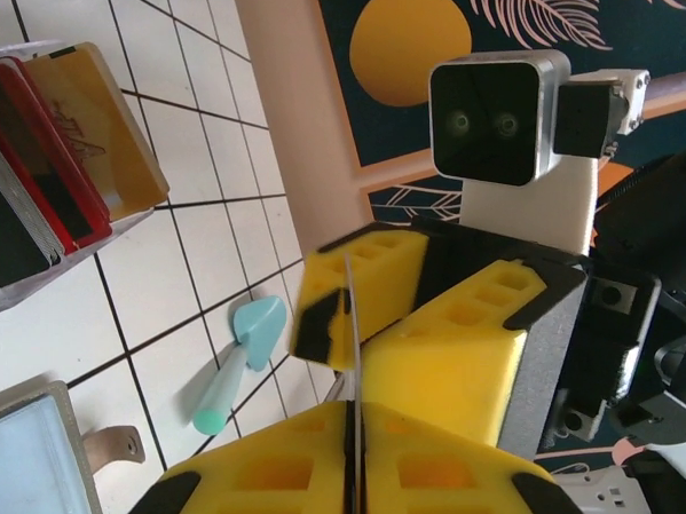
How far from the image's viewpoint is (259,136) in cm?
63.9

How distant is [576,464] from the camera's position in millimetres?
661

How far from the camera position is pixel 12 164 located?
0.688 ft

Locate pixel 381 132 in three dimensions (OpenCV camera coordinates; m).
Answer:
(0.061, -0.194, 0.704)

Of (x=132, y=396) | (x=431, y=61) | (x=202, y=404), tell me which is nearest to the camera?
(x=132, y=396)

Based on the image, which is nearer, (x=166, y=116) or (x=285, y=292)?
(x=166, y=116)

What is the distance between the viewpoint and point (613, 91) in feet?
0.46

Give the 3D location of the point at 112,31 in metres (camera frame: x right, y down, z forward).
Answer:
(-0.194, -0.190, 0.381)

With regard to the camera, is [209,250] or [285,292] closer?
[209,250]

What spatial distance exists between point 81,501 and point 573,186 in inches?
11.48

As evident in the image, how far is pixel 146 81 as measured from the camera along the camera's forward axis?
409 mm

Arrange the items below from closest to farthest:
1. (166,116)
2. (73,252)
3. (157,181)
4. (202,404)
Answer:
(73,252) → (157,181) → (202,404) → (166,116)

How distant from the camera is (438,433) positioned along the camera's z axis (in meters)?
0.07

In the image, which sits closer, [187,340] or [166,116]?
[187,340]

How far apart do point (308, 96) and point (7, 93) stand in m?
0.55

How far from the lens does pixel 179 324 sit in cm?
38.0

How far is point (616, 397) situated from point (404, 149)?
58.9cm

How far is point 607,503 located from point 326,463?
17.49 inches

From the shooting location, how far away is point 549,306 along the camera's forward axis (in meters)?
0.12

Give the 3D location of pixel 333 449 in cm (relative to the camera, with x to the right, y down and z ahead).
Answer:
(-0.1, 3.0, 7.0)

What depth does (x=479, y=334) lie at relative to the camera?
10.7 centimetres

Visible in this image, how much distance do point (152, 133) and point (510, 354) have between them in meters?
0.39

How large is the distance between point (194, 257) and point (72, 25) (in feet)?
0.66
